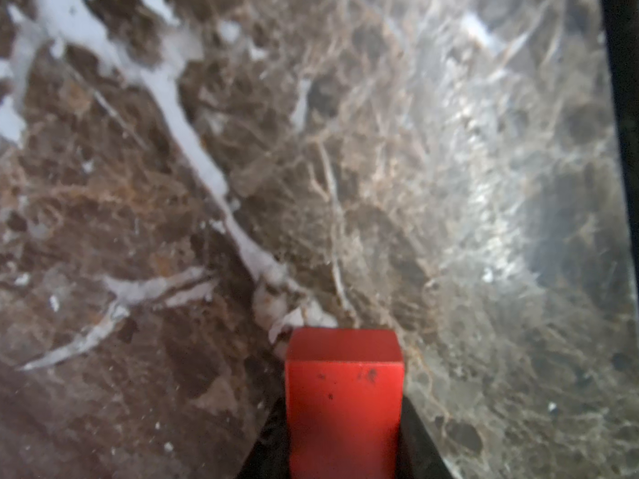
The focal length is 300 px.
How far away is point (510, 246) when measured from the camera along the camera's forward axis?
3.03 inches

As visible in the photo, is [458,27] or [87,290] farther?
[87,290]

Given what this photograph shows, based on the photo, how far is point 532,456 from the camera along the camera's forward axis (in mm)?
93

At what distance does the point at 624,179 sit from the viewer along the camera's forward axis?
0.229 ft

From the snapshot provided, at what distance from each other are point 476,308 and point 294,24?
3.23 inches

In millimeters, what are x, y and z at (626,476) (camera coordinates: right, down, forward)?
(101, 73, 92)

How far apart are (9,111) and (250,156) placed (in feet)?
0.202

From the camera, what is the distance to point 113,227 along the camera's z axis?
88mm

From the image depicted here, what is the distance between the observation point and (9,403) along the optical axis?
0.110 meters

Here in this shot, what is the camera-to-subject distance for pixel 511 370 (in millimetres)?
86

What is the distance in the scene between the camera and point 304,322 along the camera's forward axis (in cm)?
9.0

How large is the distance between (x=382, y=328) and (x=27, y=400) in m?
0.120

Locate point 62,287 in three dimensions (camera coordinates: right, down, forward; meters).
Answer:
(-0.075, 0.013, 0.095)

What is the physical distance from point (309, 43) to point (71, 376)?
0.118 meters

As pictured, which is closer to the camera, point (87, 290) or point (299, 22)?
point (299, 22)

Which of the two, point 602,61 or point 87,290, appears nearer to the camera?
point 602,61

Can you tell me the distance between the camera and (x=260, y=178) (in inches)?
3.16

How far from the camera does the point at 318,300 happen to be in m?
0.087

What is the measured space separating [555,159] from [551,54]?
0.022 m

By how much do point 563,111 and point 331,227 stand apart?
0.202 ft

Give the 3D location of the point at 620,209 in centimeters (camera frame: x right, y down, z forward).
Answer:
(7.7, -0.7, 7.2)
